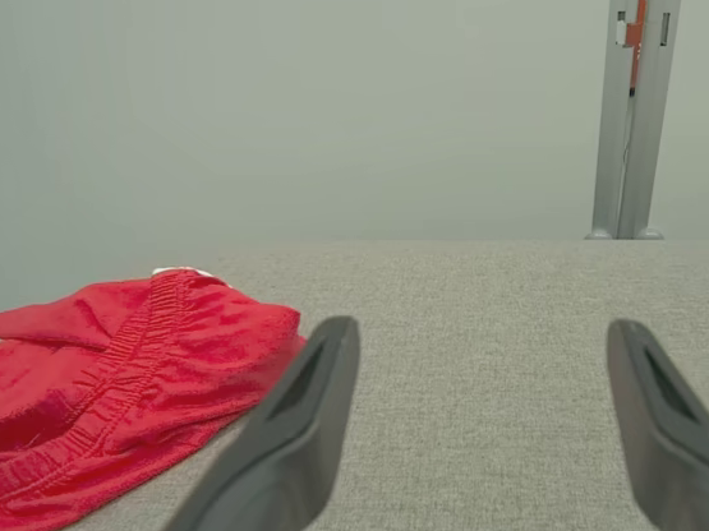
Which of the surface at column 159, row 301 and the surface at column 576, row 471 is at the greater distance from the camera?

Between the surface at column 159, row 301 and the surface at column 576, row 471, the one lying at greater depth is the surface at column 159, row 301.

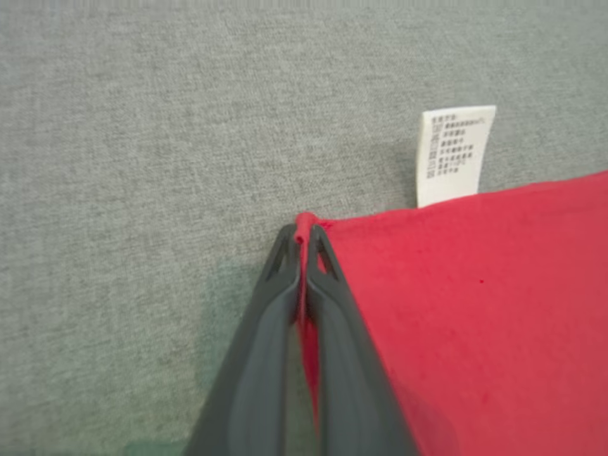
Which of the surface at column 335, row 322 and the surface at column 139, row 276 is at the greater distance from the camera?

Between the surface at column 335, row 322 and the surface at column 139, row 276, the one lying at greater depth is the surface at column 139, row 276.

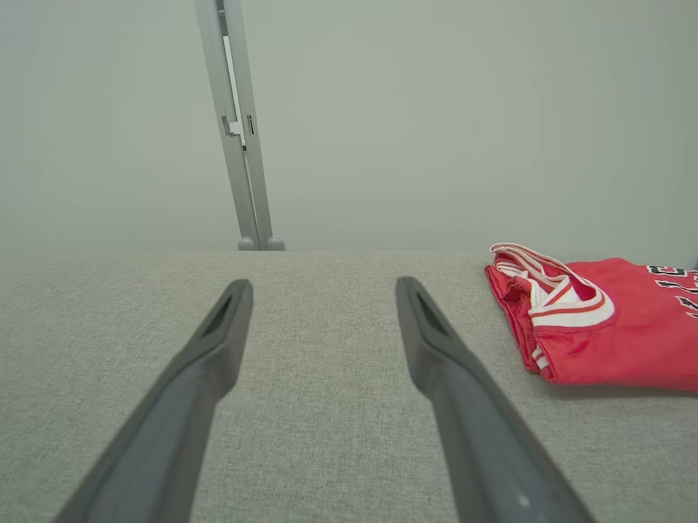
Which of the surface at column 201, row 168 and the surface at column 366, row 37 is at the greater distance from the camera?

Between the surface at column 201, row 168 and the surface at column 366, row 37, the one lying at greater depth is the surface at column 201, row 168.

